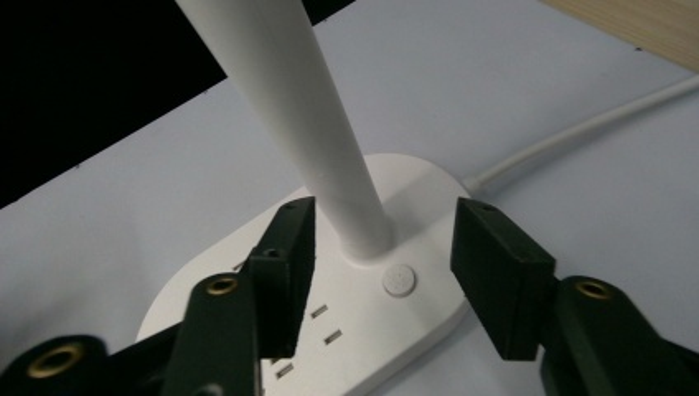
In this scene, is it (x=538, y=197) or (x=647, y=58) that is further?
(x=647, y=58)

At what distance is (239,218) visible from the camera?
237 mm

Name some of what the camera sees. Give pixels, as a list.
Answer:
- white cord (576, 132)

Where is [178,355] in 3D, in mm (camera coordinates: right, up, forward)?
(-25, -23, 52)

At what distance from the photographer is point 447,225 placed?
0.539 feet

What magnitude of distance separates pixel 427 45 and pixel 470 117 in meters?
0.08

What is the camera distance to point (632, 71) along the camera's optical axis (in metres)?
0.21

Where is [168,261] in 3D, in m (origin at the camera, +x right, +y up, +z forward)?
(-0.118, -0.042, 0.234)

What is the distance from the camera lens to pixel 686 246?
0.16 m

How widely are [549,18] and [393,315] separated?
0.795 ft

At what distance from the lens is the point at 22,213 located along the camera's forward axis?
301 mm

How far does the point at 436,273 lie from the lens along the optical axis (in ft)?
0.51

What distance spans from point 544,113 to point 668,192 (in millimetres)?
75

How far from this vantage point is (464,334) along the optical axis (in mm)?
167

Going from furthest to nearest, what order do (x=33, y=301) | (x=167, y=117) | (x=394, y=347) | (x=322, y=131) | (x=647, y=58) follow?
(x=167, y=117) > (x=33, y=301) > (x=647, y=58) > (x=394, y=347) > (x=322, y=131)

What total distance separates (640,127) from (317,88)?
0.656ft

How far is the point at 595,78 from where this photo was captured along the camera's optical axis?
0.721ft

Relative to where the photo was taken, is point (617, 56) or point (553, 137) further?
point (617, 56)
